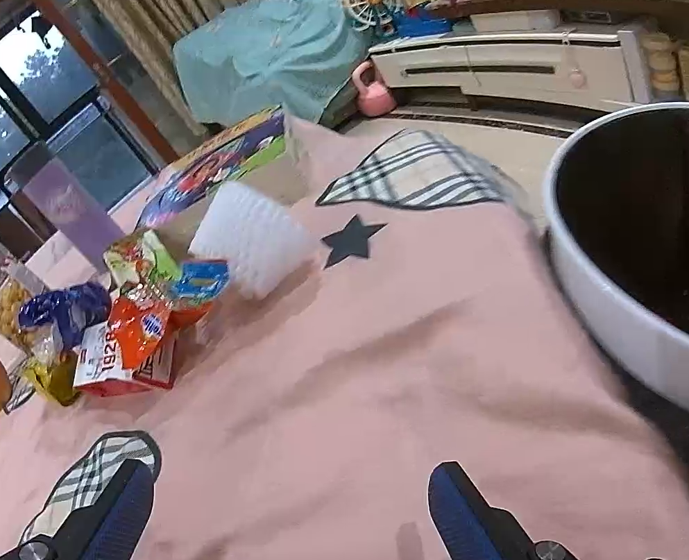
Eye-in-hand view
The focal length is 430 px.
point 8,303 / the colourful box at pixel 223,170 distance ... 0.338 metres
the white bin at pixel 625,305 / point 117,187 distance ... 4.174 metres
point 59,55 / point 438,37 distance ... 3.288 metres
point 33,493 / point 227,231 distance ... 0.251 metres
the colourful box at pixel 223,170 depth from viewpoint ... 0.387 metres
